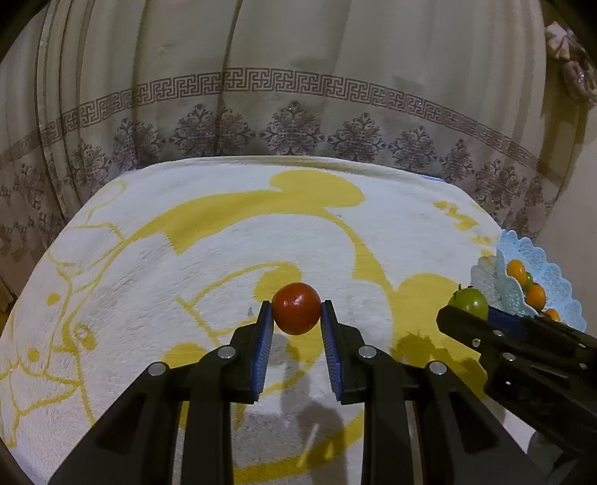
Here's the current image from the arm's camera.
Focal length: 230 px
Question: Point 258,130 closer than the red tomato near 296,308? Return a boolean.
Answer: False

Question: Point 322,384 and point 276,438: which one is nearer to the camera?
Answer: Point 276,438.

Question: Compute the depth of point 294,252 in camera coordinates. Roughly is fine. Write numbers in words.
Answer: Twenty-five centimetres.

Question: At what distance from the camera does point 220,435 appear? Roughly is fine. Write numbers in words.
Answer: Four centimetres.

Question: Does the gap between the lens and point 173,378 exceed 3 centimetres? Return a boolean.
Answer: True

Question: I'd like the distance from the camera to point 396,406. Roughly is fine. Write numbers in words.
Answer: Five centimetres.

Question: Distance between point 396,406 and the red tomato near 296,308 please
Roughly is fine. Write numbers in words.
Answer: Seven centimetres.

